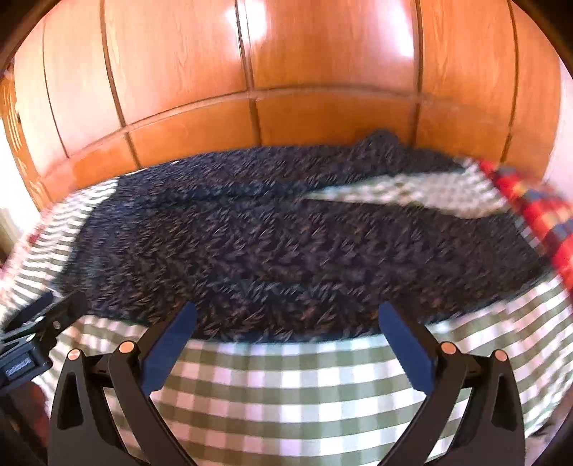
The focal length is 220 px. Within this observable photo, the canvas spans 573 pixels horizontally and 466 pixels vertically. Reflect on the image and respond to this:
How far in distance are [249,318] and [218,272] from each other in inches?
2.98

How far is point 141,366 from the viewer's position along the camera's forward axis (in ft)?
0.18

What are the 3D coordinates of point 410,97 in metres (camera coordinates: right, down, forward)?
(0.317, -0.367, 0.416)

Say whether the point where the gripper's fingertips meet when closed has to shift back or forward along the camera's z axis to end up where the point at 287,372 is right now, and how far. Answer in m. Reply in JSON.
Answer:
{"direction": "forward", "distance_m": 0.041}

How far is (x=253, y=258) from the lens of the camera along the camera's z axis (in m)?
0.27

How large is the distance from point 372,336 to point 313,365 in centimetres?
6.4

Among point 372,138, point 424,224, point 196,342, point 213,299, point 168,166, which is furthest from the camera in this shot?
point 168,166

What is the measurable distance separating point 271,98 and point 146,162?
442mm

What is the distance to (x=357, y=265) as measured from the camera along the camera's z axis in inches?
9.70

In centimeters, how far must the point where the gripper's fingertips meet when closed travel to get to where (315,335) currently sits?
8.7

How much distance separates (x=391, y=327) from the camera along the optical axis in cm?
9.1

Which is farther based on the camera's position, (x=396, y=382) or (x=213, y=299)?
(x=213, y=299)

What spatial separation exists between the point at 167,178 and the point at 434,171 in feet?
2.05

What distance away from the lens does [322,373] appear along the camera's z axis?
0.545 ft

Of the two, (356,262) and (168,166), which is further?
(168,166)

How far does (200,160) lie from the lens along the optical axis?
1.638ft

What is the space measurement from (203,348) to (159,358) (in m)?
0.14

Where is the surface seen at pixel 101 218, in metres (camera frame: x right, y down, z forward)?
(-0.457, -0.051, 0.393)

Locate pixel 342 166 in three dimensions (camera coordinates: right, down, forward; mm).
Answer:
(97, -128, 367)

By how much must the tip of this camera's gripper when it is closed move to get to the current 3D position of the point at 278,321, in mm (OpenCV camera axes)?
(-10, 44, 77)

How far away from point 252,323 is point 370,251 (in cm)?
16.4

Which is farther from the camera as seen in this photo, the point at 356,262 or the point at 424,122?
the point at 424,122

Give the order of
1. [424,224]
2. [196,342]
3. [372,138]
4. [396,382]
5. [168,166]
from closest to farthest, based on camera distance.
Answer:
1. [396,382]
2. [196,342]
3. [424,224]
4. [372,138]
5. [168,166]

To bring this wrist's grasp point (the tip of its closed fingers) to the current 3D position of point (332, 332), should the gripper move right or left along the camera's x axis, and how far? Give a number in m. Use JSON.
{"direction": "right", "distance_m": 0.041}

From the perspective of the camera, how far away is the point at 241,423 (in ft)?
0.44

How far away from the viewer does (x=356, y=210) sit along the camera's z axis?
0.32m

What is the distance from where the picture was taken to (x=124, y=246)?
1.018ft
